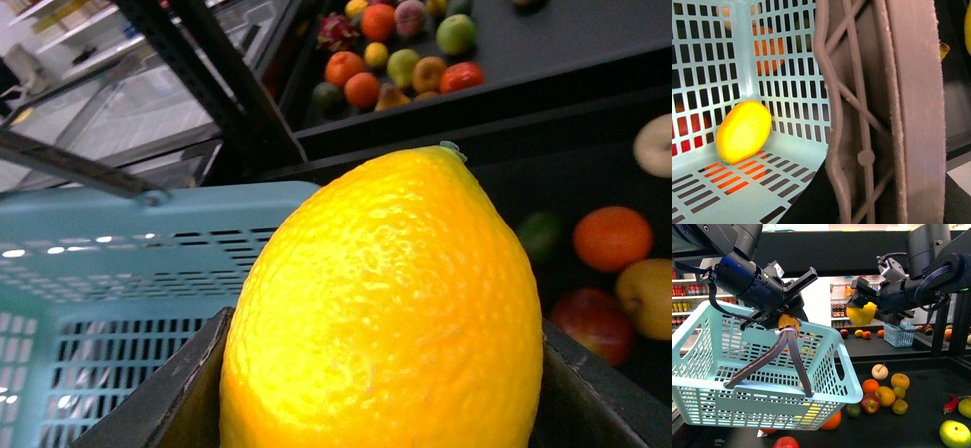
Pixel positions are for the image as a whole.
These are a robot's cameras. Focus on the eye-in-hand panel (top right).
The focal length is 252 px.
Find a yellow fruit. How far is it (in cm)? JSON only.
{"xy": [744, 131], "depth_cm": 29.3}
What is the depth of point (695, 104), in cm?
29.6
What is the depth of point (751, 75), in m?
0.343
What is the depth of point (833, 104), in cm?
7.0
